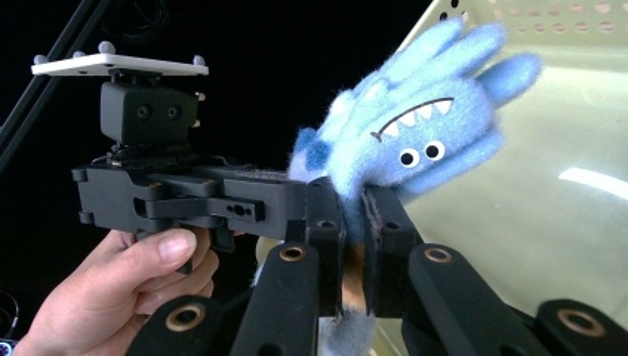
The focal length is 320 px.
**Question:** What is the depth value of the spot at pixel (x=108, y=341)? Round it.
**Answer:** 19 cm

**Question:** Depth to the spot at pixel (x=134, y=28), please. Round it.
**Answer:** 68 cm

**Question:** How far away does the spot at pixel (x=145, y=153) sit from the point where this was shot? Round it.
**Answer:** 18 cm

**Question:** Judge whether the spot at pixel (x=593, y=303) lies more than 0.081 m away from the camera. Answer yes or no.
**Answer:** yes

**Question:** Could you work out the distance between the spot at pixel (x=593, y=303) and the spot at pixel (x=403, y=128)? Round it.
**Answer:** 17 cm

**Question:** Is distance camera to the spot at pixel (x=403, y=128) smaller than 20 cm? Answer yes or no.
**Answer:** yes

